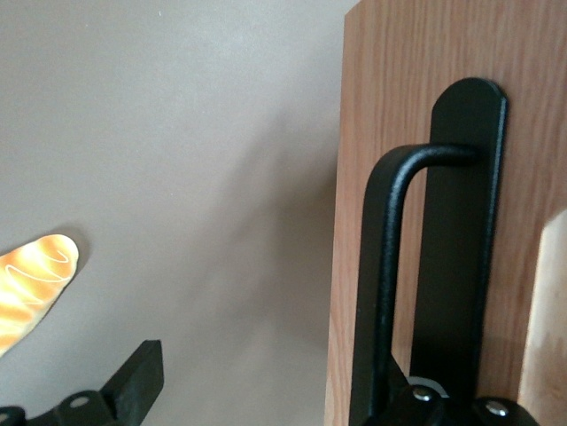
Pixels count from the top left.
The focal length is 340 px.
**Question:** how far to the roll @ 31,289 from the fingertips
Use cm. Tell me briefly.
**Answer:** That's about 23.1 cm.

**Question:** Starting from the current fingertip position, how should the arm move in the gripper frame to reach the handle bar @ 383,266, in cm? Tell me briefly.
**Answer:** The handle bar @ 383,266 is 3.9 cm right, 4.9 cm up and 5.9 cm back.

